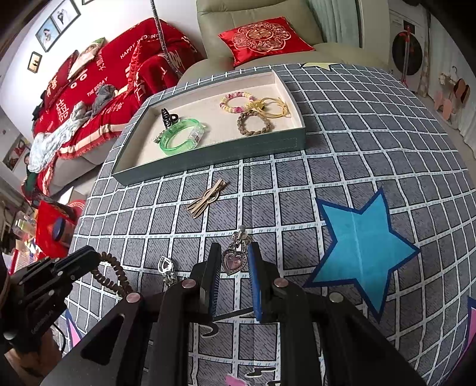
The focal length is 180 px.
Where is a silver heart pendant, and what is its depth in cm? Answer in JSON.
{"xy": [233, 260], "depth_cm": 12.7}
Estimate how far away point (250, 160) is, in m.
0.226
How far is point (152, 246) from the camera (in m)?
0.203
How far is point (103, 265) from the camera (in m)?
0.211
